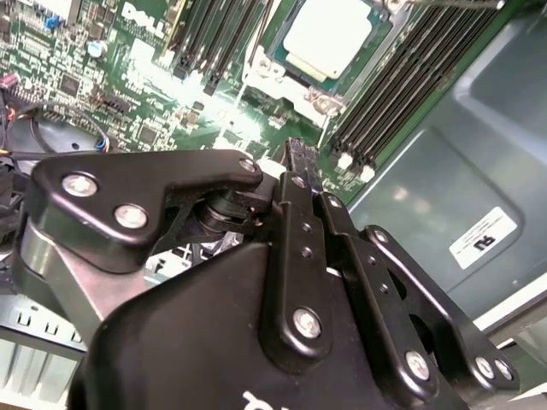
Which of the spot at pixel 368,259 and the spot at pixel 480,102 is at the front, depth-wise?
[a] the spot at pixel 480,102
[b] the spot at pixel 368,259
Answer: b
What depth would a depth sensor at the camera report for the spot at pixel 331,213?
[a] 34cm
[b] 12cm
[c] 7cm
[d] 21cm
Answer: b
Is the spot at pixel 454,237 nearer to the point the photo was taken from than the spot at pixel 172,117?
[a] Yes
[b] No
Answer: a
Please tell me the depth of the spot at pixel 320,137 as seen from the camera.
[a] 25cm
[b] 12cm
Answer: a
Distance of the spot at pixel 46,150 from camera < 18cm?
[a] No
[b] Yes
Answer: a
